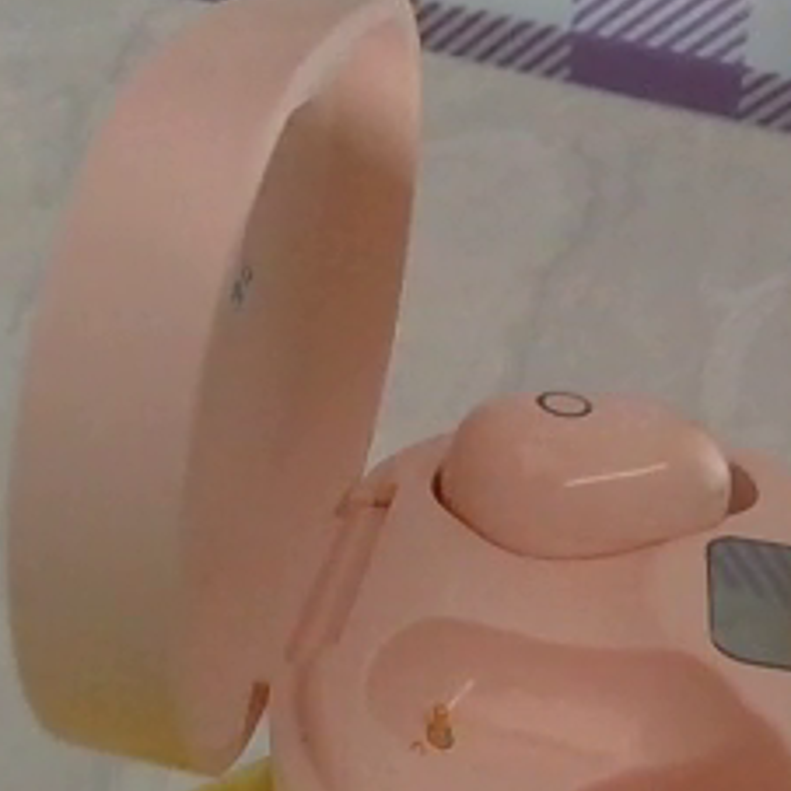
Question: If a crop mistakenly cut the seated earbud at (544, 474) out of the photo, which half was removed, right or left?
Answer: right

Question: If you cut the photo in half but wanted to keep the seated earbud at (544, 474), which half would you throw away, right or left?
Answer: left

